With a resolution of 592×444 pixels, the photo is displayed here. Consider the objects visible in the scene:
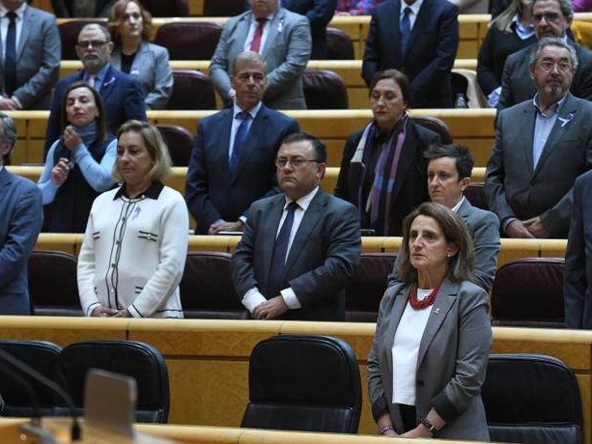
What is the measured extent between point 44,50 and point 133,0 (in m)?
0.62

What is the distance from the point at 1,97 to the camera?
14614 mm

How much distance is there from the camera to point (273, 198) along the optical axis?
32.9 ft

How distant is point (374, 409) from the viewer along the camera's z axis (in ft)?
26.6

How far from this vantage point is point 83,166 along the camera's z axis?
11.8 metres

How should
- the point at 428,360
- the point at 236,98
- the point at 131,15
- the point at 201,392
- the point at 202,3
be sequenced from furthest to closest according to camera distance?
the point at 202,3 → the point at 131,15 → the point at 236,98 → the point at 201,392 → the point at 428,360

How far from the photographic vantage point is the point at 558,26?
1232 cm

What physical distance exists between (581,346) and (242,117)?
3444 mm

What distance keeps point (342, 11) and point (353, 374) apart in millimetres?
8811

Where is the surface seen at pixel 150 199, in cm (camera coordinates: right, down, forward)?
(-51, -8, 1009)

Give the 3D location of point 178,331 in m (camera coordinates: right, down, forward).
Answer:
(-0.38, 0.35, 9.37)

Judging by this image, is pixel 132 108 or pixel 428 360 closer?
pixel 428 360

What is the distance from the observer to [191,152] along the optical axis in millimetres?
12741

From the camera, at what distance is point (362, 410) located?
9.09m

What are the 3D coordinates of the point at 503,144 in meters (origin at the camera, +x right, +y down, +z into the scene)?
(0.79, -0.30, 11.06)

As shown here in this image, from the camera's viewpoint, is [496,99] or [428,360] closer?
[428,360]

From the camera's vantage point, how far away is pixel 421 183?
11063 mm

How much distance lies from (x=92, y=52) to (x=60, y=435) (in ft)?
31.2

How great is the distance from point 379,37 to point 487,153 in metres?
0.84

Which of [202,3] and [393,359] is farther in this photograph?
[202,3]

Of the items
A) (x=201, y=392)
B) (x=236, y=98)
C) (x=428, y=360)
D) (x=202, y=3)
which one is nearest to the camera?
(x=428, y=360)

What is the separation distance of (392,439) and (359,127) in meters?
6.45

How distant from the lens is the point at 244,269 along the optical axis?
987 centimetres
